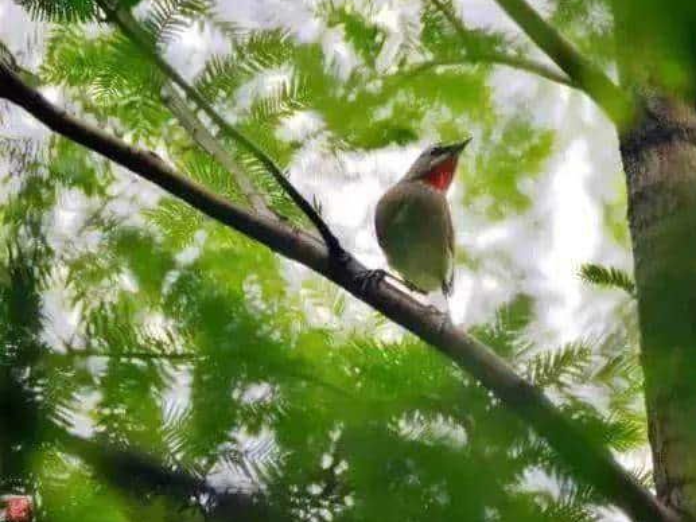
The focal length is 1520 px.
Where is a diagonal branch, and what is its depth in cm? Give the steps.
Location: (214, 148)
Edge pixels: (162, 86), (273, 218)
Size in pixels = sqrt((273 - 162)**2 + (218 - 86)**2) = 172 px
Actual size ~ 12.9 cm
Distance from the camera = focal length * actual size / size in pixels = 1520 * 12.9 / 172 = 114.0 cm
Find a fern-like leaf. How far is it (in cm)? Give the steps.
Location: (607, 277)
Edge pixels: (580, 269), (634, 285)
Size in pixels = sqrt((634 - 580)**2 + (285 - 269)**2) = 56 px
Actual size ~ 4.3 cm
Distance from the camera = focal length * actual size / size in pixels = 1520 * 4.3 / 56 = 116.7 cm
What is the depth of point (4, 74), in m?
1.008
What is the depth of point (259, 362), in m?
0.885
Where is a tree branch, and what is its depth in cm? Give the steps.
Location: (496, 61)
Edge pixels: (404, 70), (570, 80)
Size in pixels = sqrt((570 - 404)**2 + (80 - 70)**2) = 166 px
Actual size ~ 14.4 cm
Distance from the camera = focal length * actual size / size in pixels = 1520 * 14.4 / 166 = 131.9 cm
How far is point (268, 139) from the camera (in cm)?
122.4
